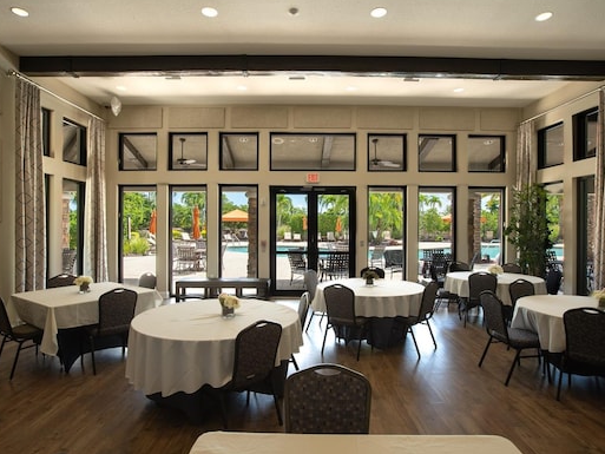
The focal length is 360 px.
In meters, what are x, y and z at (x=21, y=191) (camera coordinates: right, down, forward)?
(-4.22, -0.53, 5.49)

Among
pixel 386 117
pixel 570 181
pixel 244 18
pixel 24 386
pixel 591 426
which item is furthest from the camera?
pixel 386 117

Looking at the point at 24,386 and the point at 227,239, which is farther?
the point at 227,239

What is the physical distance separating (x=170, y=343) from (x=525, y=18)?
219 inches

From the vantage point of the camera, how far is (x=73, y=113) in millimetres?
7073

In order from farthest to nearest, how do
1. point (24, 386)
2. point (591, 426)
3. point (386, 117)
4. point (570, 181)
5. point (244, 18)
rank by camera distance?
point (386, 117) > point (570, 181) > point (244, 18) > point (24, 386) > point (591, 426)

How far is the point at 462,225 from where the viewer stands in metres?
8.27

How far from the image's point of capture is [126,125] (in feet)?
26.6

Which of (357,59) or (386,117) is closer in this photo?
(357,59)

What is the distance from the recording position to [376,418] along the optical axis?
3154mm

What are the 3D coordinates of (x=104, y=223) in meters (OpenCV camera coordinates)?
(-4.12, -0.07, 7.60)

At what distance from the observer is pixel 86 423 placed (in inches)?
120

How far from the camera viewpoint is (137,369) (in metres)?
3.01

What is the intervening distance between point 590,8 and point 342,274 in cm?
595

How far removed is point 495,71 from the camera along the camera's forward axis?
18.9ft

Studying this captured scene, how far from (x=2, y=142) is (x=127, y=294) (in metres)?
3.48

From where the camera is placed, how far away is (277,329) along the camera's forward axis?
9.76 ft

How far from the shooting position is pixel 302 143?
27.1 ft

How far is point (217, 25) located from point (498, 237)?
7371 millimetres

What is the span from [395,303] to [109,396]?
11.0 feet

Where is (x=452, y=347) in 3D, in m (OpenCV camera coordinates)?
(2.06, 1.66, 5.03)

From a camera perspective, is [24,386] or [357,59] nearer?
[24,386]

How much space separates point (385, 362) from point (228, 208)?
5.16m
